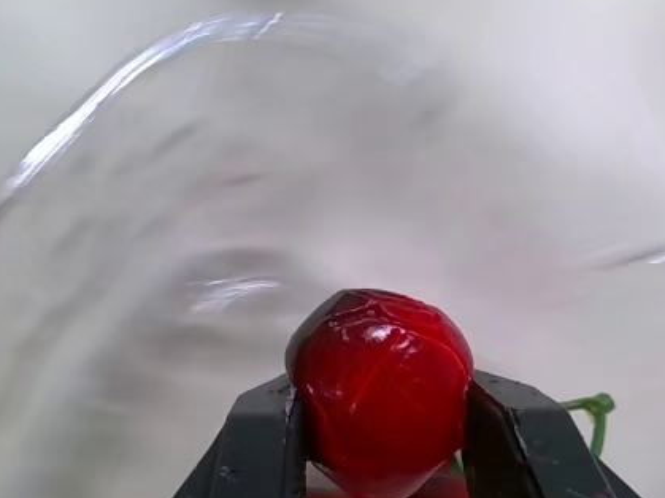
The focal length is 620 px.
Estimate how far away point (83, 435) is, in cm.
15.2
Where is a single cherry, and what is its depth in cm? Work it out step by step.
Location: (378, 376)
Edge pixels: (290, 382), (466, 412)
Size in the image = √((466 - 290)² + (412 - 382)²) = 179 px
Actual size ≈ 2.5 cm
Depth = focal length × actual size / size in the image = 620 × 2.5 / 179 = 8.7 cm
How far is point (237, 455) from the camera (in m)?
0.070
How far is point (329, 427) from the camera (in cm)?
8.4
